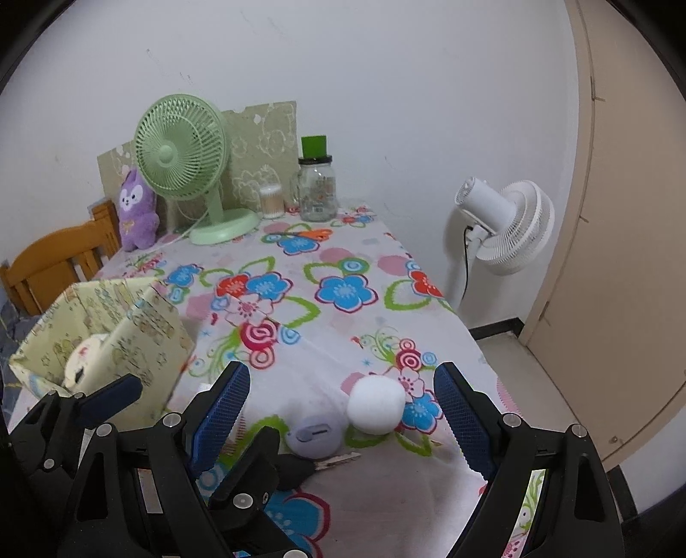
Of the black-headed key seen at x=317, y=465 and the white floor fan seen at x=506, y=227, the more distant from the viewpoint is the white floor fan.
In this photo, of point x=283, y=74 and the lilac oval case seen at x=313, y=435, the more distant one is point x=283, y=74.
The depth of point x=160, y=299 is 0.21 m.
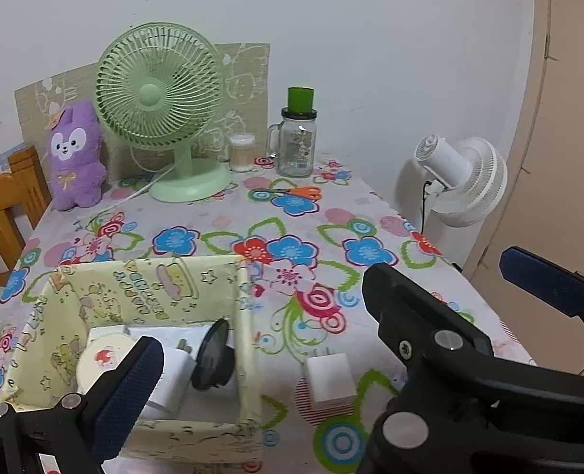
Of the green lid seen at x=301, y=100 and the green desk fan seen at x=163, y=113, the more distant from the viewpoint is the green lid.
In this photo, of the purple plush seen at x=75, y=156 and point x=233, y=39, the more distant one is point x=233, y=39.
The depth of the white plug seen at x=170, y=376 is 0.21 m.
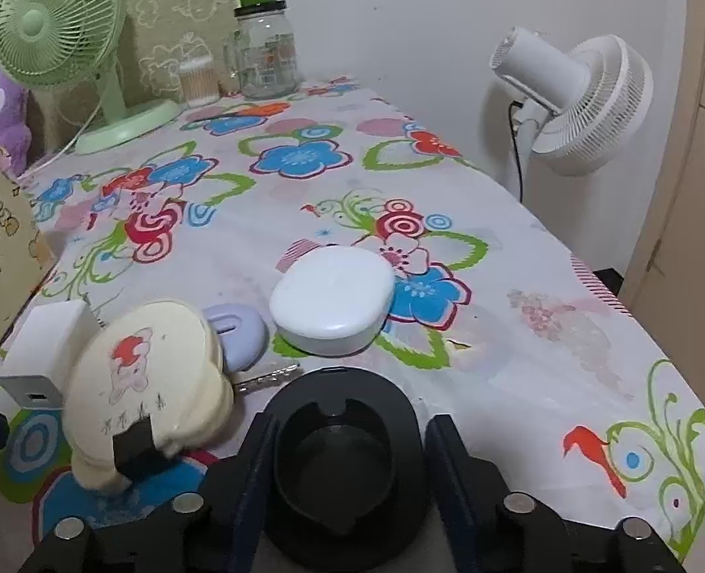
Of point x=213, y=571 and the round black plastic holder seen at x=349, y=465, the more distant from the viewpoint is the round black plastic holder seen at x=349, y=465.
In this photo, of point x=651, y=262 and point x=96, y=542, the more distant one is point x=651, y=262.
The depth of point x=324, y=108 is 0.44 m.
